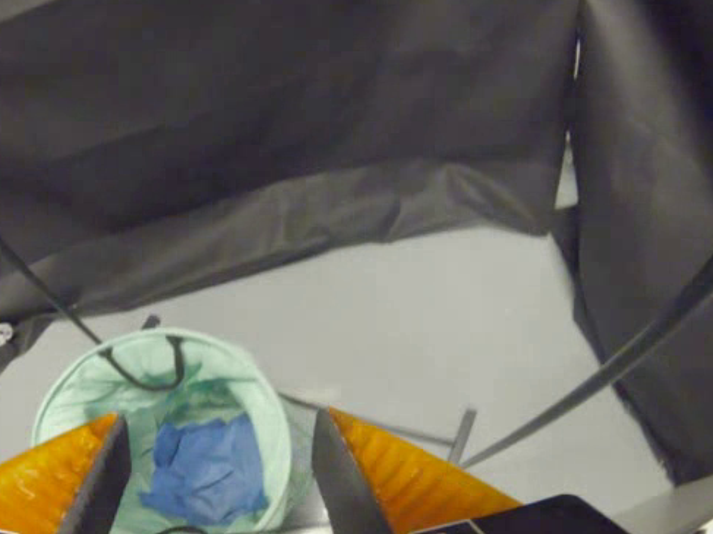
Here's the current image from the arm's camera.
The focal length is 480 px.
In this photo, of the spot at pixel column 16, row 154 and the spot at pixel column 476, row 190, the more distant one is the spot at pixel column 476, row 190.
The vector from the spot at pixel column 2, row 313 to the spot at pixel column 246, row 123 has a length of 0.773 m.
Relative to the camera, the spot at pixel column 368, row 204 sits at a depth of 1.072 m.
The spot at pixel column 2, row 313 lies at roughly 0.875 m from the camera.
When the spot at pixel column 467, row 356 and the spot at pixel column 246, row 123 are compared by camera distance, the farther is the spot at pixel column 467, row 356.
